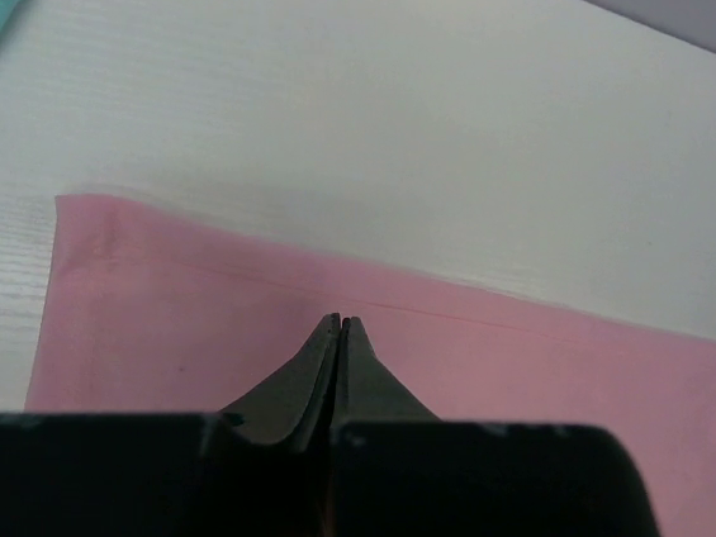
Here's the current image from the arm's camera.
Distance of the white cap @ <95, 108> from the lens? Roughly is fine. No white cap visible.
